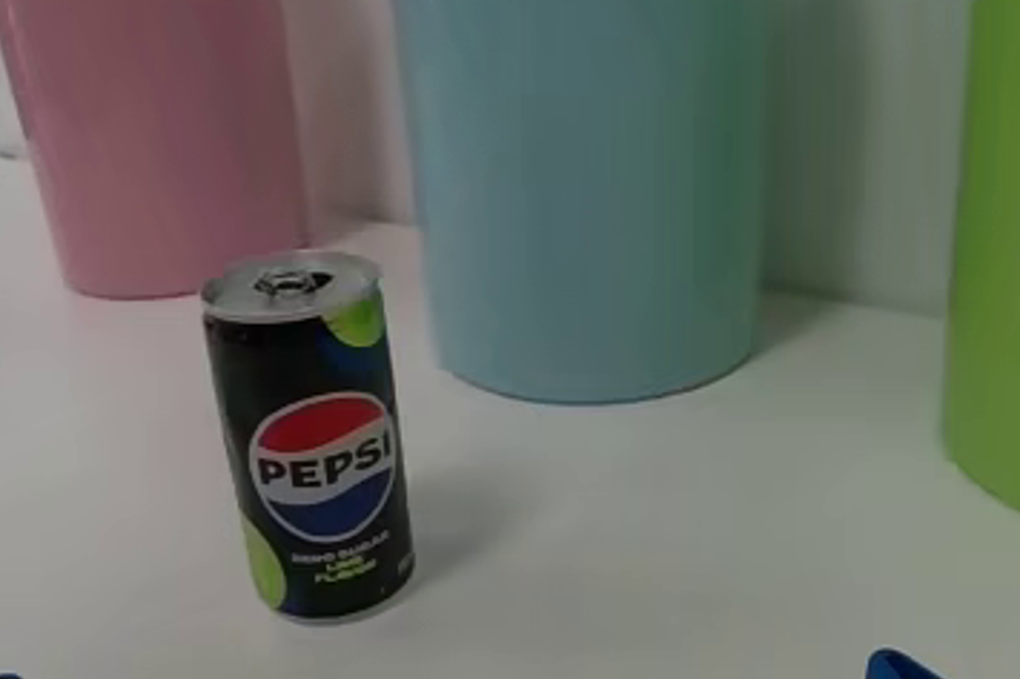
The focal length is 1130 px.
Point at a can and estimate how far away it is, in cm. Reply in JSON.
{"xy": [302, 373], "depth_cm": 31.1}
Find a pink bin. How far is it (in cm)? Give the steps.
Pixel: (144, 41)
Opposite edges: (15, 91), (286, 58)
Size in the image = √((286 − 15)² + (91 − 58)²) = 273 px
Real size ≈ 14.4 cm
Depth = focal length × real size / size in the image = 1130 × 14.4 / 273 = 59.6 cm
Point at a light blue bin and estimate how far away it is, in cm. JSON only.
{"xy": [583, 55], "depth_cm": 40.2}
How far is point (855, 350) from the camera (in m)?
0.487
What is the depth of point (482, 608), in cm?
34.8
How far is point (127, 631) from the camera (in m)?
0.353
